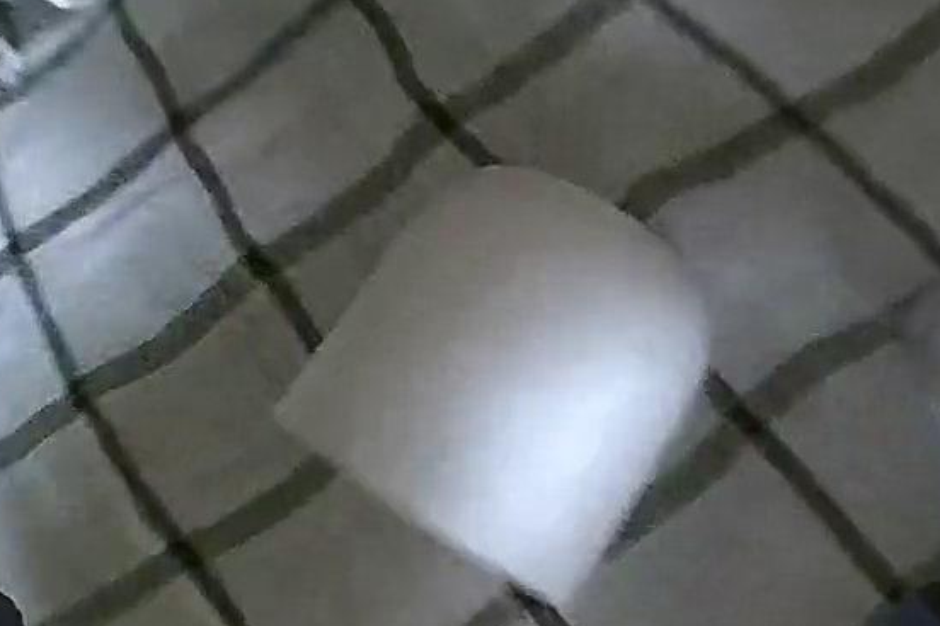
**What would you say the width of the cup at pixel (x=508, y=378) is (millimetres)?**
Approx. 63 millimetres

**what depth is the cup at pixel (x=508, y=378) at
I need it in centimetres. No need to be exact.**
Approx. 18 centimetres

